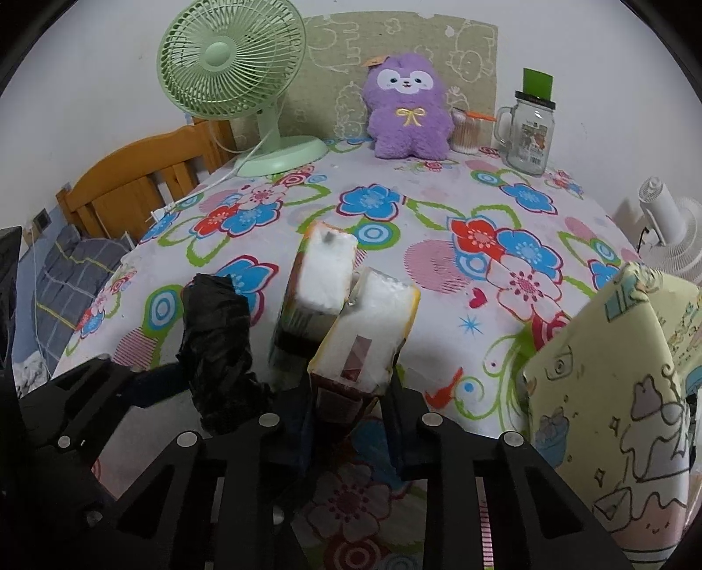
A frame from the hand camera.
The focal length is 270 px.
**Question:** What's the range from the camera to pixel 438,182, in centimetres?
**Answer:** 31.1

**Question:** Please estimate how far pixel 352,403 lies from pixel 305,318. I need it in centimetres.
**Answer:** 4.0

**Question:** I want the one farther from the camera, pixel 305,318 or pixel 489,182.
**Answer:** pixel 489,182

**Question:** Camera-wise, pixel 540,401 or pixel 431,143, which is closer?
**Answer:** pixel 540,401

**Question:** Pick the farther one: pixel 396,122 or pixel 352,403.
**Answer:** pixel 396,122

